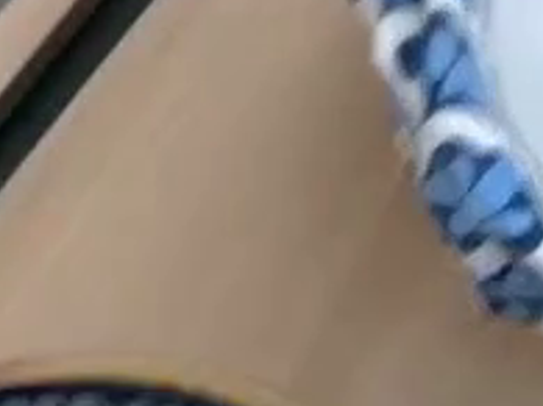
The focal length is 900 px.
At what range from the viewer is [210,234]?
261 millimetres

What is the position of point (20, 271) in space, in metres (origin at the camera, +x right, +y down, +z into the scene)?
(-0.071, 0.020, 0.255)

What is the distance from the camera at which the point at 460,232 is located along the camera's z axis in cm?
19.6

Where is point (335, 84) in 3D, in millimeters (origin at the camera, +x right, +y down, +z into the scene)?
(19, -35, 276)

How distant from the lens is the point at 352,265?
26.0 centimetres

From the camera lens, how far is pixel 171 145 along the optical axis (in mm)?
268

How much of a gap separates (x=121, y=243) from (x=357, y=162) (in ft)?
0.240

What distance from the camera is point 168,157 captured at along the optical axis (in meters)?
0.267

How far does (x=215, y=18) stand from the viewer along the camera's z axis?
28.1 cm

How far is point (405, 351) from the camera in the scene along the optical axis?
0.832 ft

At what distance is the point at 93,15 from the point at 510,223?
0.159 metres

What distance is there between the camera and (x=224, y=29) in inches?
11.01

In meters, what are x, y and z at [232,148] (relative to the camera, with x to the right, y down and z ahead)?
(-0.012, -0.015, 0.269)

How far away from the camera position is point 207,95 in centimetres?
27.3
